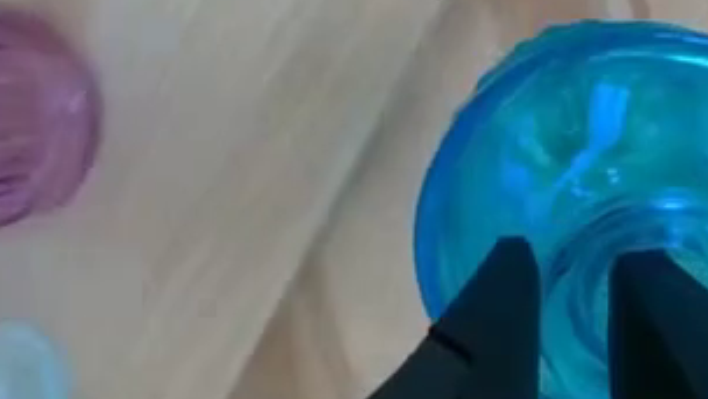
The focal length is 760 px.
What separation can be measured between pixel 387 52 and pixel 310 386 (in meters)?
0.13

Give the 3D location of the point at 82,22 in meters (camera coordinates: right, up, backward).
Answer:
(-0.076, 0.052, -0.231)

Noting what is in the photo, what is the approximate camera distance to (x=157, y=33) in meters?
0.23

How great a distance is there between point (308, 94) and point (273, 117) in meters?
0.01

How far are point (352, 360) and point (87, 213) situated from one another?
0.331 ft

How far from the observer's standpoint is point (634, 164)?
102mm

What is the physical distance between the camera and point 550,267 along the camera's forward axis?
0.333ft

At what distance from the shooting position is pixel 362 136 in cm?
21.4

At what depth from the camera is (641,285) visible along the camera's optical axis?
3.25 inches

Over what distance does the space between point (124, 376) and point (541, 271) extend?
18.1 cm

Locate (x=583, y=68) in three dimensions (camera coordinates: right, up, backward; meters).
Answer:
(0.034, 0.019, -0.106)

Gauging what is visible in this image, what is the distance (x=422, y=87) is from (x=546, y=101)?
14.6cm

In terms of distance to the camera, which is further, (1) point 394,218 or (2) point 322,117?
(1) point 394,218

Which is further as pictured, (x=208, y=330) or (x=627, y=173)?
(x=208, y=330)

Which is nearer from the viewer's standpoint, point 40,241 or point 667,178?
point 667,178

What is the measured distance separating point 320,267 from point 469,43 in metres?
0.09

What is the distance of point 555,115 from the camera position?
0.11m

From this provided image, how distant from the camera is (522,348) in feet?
0.23

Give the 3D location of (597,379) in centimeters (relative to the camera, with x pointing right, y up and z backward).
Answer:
(3.3, -2.4, -9.9)

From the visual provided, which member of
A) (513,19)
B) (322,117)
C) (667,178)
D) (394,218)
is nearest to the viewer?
(667,178)

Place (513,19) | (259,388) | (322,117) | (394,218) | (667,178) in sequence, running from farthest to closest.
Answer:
1. (259,388)
2. (394,218)
3. (513,19)
4. (322,117)
5. (667,178)

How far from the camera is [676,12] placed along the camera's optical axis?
0.22 m

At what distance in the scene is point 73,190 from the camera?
0.24 meters
